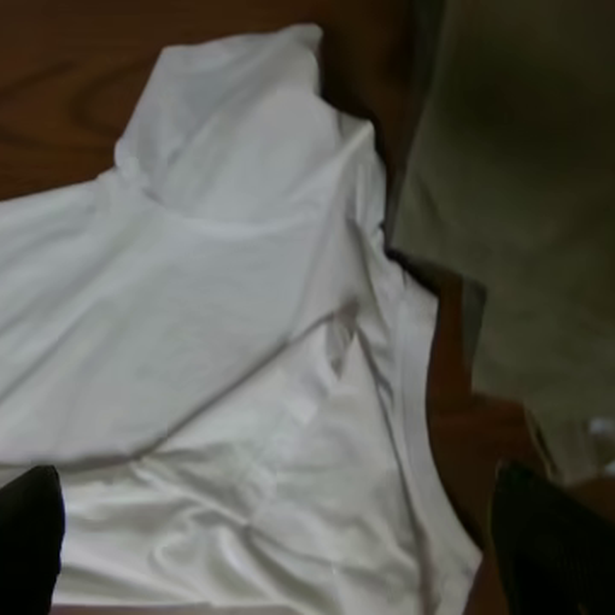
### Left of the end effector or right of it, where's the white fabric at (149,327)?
Left

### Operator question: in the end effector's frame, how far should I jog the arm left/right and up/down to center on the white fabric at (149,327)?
3.6 inches to the left; 4.5 inches down

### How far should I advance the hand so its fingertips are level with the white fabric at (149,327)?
Approx. 11.5 inches

